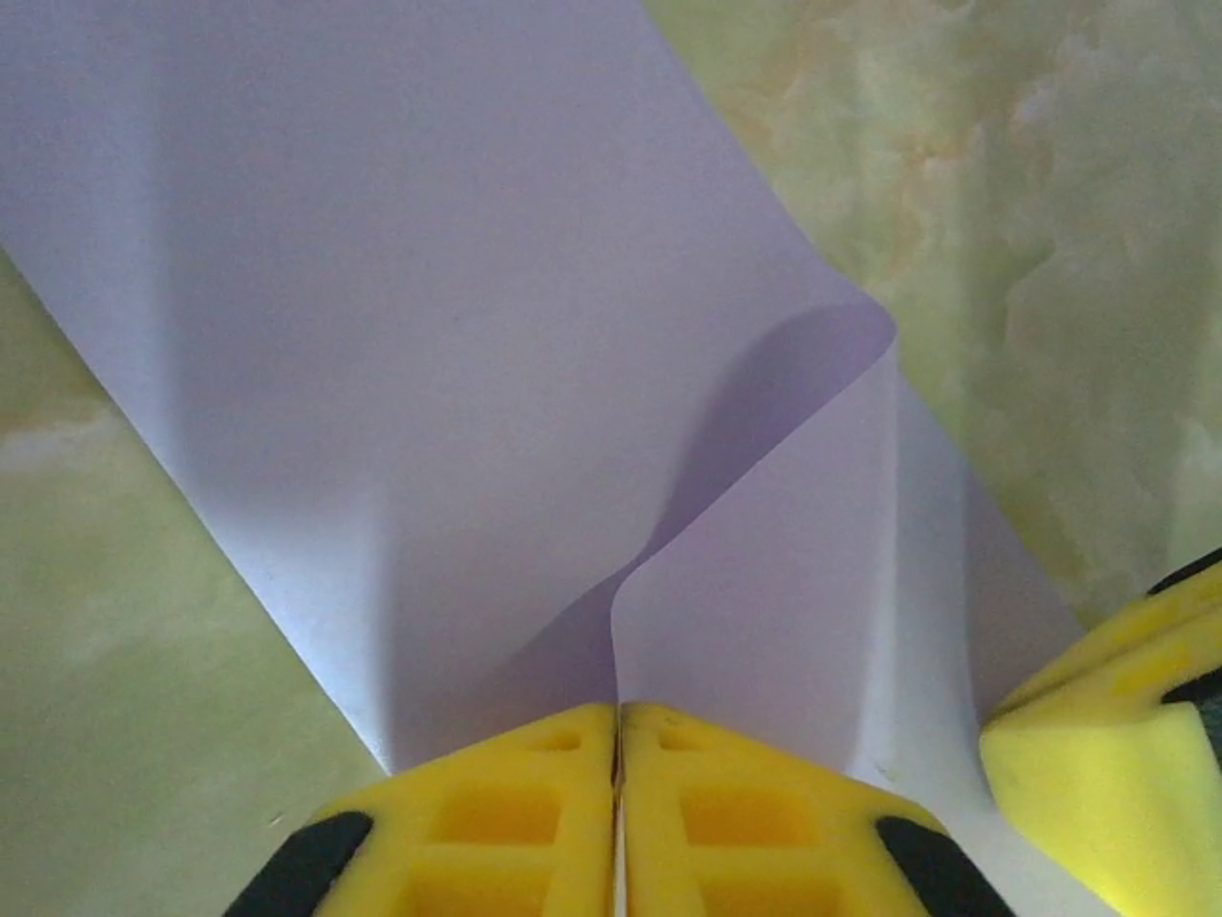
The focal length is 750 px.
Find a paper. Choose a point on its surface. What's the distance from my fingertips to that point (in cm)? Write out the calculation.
Where the fingertips would meet: pixel (619, 692), depth ≈ 9.5 cm
Paper: pixel (455, 314), depth ≈ 10.2 cm
Ahead = object depth - fingertip depth = 10.2 - 9.5 = 0.7 cm
Right of the fingertips ≈ -2.2 cm
Down from the fingertips ≈ -4.9 cm
Straight-line distance = √(ahead² + right² + down²) = √(0.7² + (-2.2)² + (-4.9)²) = 5.4 cm
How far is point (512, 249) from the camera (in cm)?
10.7
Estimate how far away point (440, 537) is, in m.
0.095
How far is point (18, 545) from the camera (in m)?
0.080
